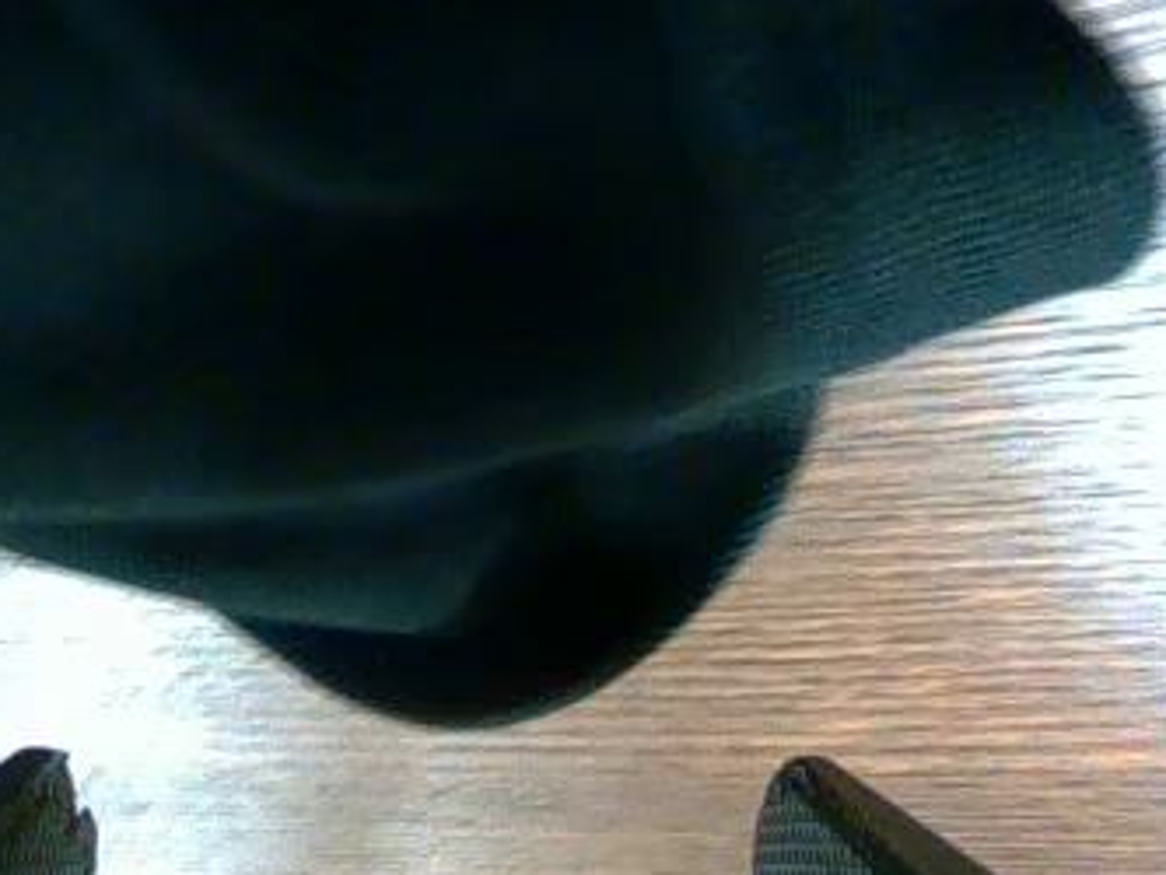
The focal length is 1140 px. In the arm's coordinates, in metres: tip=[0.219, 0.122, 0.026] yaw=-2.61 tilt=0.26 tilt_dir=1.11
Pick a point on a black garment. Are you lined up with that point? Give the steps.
Black garment: pixel (243, 183)
Spot straight below the gripper: (482, 568)
Gap right in the picture ≈ -0.022 m
Gap up in the picture ≈ 0.042 m
Picture right, in the arm's axes = (cos(yaw), sin(yaw)) = (cos(-2.61), sin(-2.61)) = (-0.862, -0.507)
Picture up, in the arm's axes = (-sin(yaw), cos(yaw)) = (0.507, -0.862)
Move = gap right * picture right + gap up * picture up = -0.022 * (-0.862, -0.507) + 0.042 * (0.507, -0.862) = (0.040, -0.025) m
New position = tip + move = (0.219, 0.122) + (0.040, -0.025) = (0.259, 0.097) m
Distance to move = sqrt(0.040^2 + (-0.025)^2) = 0.047 m
Lined up (within 0.02 m)? 0.047 >= 0.02, so no
